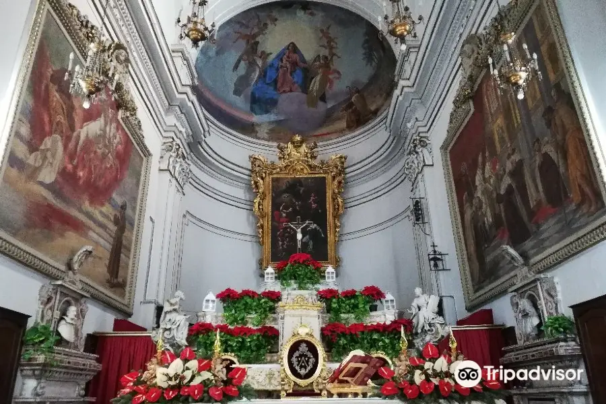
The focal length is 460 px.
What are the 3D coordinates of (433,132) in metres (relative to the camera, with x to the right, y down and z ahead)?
(3.03, -1.61, 10.67)

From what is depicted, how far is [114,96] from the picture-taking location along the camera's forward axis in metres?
8.31

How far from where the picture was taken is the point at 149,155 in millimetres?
10008

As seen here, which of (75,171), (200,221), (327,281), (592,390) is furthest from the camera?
(200,221)

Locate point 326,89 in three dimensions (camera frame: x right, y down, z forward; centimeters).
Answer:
(78, -370, 1512)

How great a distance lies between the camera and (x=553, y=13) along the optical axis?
222 inches

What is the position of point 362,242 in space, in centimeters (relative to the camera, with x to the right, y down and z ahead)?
(175, 117, 1350)

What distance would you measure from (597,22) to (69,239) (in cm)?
723

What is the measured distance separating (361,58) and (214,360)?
494 inches

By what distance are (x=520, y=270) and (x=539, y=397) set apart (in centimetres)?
164

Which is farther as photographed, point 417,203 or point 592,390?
point 417,203

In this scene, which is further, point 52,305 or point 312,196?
point 312,196

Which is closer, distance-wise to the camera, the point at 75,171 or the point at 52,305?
the point at 52,305

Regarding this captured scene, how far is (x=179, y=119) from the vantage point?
11.4 meters

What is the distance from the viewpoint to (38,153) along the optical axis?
18.6ft

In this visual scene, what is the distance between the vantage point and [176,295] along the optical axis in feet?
25.0

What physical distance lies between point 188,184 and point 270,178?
8.18 ft

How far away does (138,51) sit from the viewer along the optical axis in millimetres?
9422

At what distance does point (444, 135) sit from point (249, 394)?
7618mm

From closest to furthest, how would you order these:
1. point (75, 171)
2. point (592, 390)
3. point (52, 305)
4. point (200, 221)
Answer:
point (592, 390), point (52, 305), point (75, 171), point (200, 221)

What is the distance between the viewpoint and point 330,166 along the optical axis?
13.9 metres

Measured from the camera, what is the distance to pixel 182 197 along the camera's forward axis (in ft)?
38.7

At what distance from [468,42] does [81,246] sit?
7.28 meters
